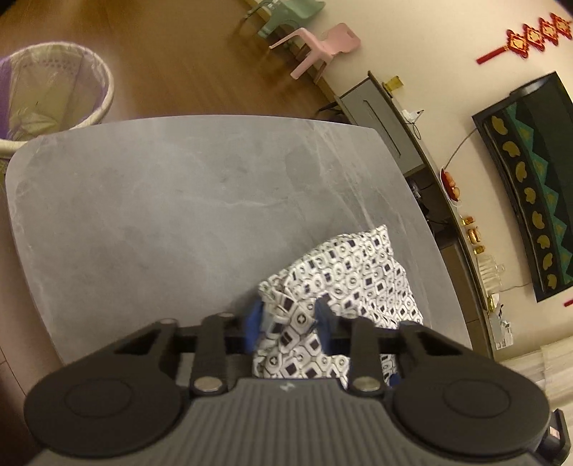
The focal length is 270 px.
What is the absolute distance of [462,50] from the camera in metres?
1.108

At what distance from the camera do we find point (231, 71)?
1254 mm

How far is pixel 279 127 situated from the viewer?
27.6 centimetres

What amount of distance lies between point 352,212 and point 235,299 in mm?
206

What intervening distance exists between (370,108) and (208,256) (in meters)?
1.518

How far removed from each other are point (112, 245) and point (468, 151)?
1871 mm

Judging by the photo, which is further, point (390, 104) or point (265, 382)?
point (390, 104)

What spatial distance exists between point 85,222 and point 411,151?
1.530 meters

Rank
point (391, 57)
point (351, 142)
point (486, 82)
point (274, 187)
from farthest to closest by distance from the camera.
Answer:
point (391, 57)
point (486, 82)
point (351, 142)
point (274, 187)

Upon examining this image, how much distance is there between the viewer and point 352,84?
5.316 feet

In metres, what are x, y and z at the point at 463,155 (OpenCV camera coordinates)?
(1.126, -0.591, 1.406)

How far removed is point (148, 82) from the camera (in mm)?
858

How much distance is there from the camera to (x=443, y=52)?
1.185 m

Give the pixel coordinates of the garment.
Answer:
(343, 272)

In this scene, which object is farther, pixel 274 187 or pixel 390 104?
pixel 390 104

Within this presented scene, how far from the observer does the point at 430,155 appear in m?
1.500

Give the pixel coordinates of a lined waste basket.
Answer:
(46, 93)

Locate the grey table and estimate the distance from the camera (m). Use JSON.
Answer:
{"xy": [160, 200], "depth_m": 0.154}

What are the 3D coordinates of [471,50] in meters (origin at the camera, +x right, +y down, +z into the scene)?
(1.162, -1.254, 1.071)

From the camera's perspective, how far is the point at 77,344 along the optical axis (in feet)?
0.306
